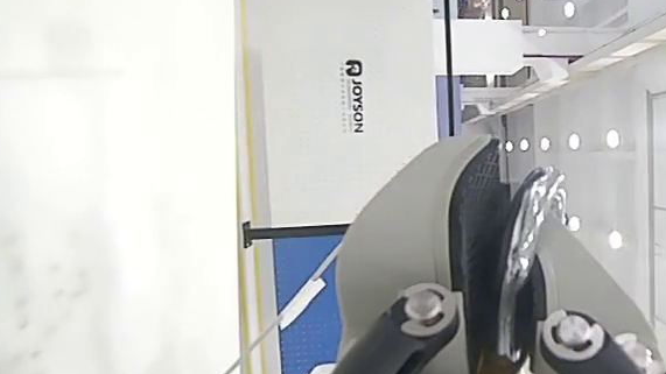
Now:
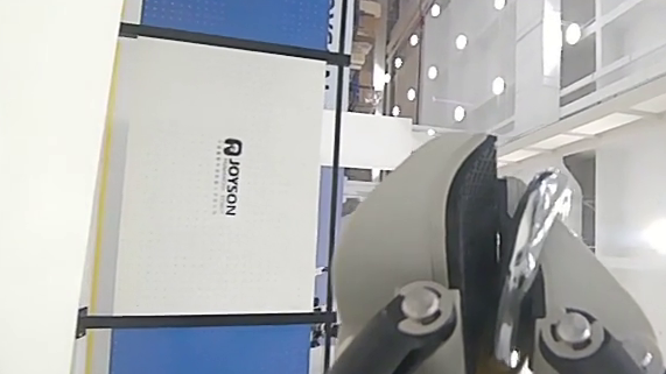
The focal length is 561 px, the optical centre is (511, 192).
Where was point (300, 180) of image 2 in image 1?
[418, 92]
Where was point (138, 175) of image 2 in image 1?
[274, 101]
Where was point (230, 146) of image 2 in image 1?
[351, 66]
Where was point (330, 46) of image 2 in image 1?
out of view
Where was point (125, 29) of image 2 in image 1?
out of view
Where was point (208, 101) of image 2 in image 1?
[326, 25]
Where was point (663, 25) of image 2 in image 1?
out of view
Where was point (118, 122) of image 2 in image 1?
[251, 54]
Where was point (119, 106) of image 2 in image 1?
[250, 38]
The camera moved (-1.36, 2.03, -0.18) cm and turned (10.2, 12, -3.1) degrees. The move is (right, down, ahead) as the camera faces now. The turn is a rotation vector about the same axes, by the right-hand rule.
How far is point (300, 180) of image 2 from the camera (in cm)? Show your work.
Same point in image 1: (418, 92)
Lens distortion: small
Corrected for the turn = (418, 92) rotated by (-10.2, -12, 3.1) degrees = (297, 182)
Shift in x = 297 − 300 = -3 px, too small to triangulate
Depth by eye ≈ 302.1 cm
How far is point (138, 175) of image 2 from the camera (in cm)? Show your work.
Same point in image 1: (274, 101)
Lens distortion: too large to triangulate
Depth by eye ≈ 279.6 cm
